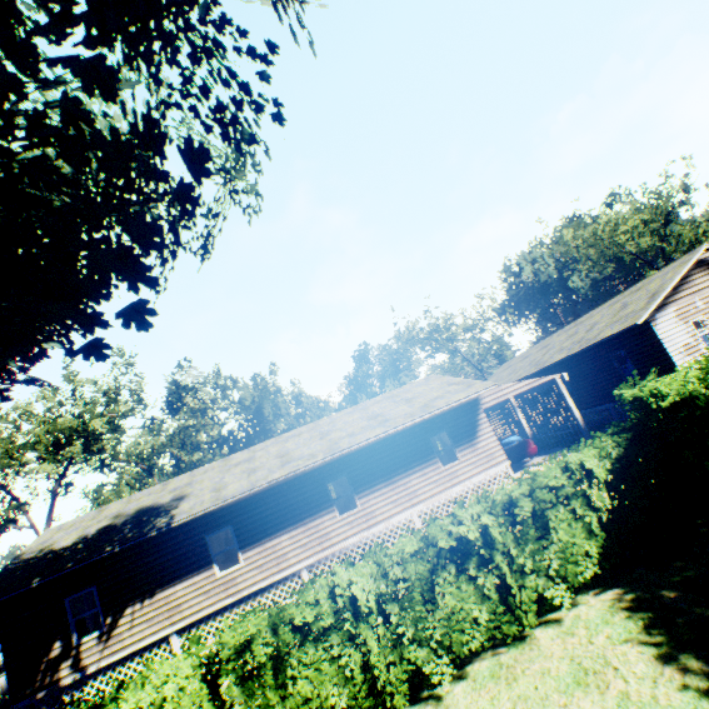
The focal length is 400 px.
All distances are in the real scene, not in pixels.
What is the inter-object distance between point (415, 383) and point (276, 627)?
18267mm

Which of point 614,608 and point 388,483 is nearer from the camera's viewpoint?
point 614,608

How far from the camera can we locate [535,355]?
29889mm

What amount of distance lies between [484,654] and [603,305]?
25.5m

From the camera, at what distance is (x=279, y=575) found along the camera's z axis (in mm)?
15647

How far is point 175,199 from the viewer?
26.0 ft

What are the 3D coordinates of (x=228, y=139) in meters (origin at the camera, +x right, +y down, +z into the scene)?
(-1.98, -3.39, 6.43)

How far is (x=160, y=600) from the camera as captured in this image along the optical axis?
49.4 ft

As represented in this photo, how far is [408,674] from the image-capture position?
6467 mm

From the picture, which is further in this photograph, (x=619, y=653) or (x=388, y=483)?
(x=388, y=483)

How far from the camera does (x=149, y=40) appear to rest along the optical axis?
680cm

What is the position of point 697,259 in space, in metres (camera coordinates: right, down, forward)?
(17.78, -4.90, 20.11)

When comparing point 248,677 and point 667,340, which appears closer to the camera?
point 248,677

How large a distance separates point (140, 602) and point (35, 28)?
16800 mm

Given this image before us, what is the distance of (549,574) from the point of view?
7105mm

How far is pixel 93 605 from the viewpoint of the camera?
19586mm

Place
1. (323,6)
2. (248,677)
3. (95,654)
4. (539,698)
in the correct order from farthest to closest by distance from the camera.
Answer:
(95,654)
(323,6)
(248,677)
(539,698)

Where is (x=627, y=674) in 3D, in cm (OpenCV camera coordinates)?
(356, 418, 506)

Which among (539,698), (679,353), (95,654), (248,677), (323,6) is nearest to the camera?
(539,698)

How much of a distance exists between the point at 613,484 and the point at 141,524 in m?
16.0

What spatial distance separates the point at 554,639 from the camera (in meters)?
6.38

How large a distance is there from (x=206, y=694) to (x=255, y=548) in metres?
10.2

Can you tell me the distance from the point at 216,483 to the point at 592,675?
15409mm
